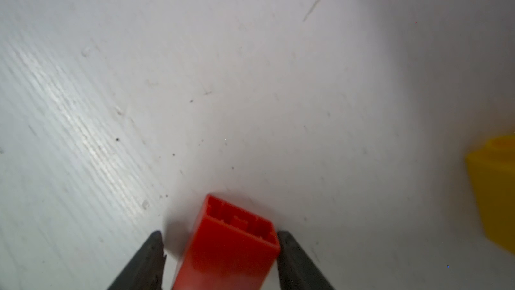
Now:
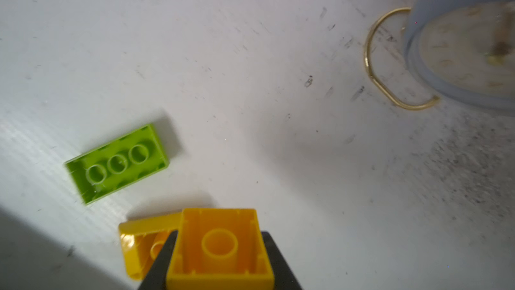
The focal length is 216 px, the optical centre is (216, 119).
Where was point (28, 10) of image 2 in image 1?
[176, 112]
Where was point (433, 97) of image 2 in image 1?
out of view
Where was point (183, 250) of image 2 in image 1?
moved
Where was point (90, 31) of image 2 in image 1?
[263, 172]
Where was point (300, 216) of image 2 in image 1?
out of view
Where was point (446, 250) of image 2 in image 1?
out of view
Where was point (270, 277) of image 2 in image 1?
on the gripper
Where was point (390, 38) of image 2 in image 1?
out of view
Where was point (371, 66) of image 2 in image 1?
out of view
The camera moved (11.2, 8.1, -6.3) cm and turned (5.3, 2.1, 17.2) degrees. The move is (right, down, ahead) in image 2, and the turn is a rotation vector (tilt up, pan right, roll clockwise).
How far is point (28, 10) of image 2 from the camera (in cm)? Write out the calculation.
Match in image 1: (176, 112)
Lens distortion: small, but non-square pixels can throw off triangulation
Estimated depth ≈ 14.9 cm
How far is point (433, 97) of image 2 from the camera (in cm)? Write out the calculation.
Match in image 1: out of view, so can't triangulate
Estimated depth ≈ 16.9 cm
